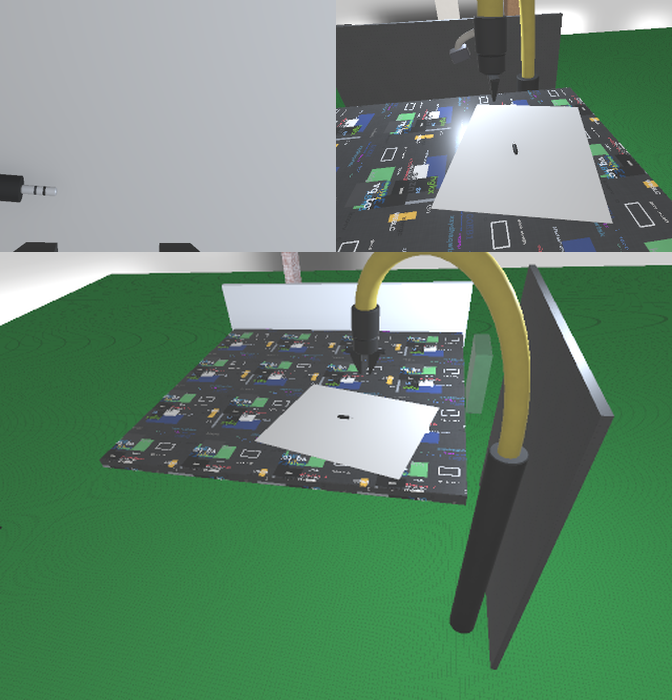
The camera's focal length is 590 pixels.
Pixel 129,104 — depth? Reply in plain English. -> Roughly 22 centimeters.
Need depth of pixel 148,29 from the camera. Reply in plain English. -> Pixel 148,29 sits about 22 centimeters away.
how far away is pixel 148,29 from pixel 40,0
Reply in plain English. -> Best guess: 4 centimeters.
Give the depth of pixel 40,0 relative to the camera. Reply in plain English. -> Close to 21 centimeters.
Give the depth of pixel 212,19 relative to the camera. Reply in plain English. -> Looks like 21 centimeters.
